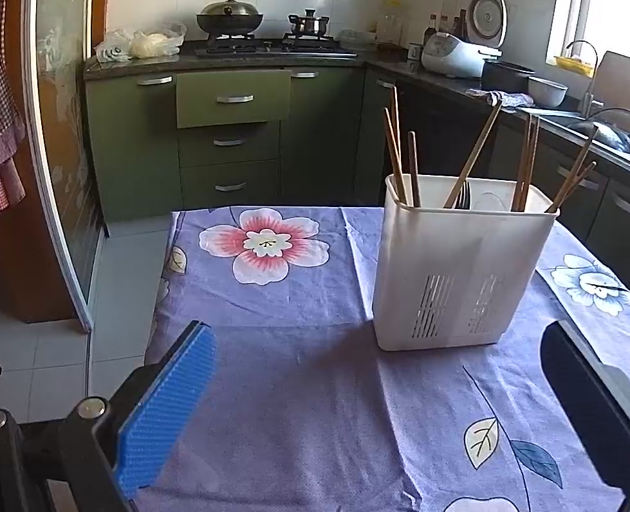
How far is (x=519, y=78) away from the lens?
45.24 inches

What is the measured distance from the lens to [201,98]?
1434 mm

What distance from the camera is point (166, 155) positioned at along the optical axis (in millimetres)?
1613

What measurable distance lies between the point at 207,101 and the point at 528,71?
124.4 cm

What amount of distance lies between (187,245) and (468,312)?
349 mm

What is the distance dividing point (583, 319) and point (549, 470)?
22.5 cm

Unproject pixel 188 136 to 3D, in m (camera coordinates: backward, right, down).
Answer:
(-1.592, -0.559, -0.495)

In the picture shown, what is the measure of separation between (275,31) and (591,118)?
1.678 meters

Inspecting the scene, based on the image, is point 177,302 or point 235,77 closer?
point 177,302

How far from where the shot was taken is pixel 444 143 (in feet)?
4.177

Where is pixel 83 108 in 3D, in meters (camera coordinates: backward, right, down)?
(-1.409, -1.025, -0.589)

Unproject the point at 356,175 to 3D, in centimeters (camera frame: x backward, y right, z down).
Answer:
(-198.3, 20.7, -41.1)

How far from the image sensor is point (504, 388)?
1.062 ft

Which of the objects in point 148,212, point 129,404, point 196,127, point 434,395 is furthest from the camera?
point 148,212

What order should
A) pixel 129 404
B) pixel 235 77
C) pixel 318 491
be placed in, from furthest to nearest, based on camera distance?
pixel 235 77 > pixel 318 491 > pixel 129 404

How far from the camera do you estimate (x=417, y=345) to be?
362 mm

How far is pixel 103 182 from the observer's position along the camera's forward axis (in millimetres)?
1588

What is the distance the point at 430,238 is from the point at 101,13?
2045mm

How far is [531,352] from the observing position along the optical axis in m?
0.358

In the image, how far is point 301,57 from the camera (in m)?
1.562

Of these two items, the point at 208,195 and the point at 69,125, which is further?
the point at 208,195

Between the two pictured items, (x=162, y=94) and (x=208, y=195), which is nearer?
(x=162, y=94)

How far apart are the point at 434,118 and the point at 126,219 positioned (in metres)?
1.434
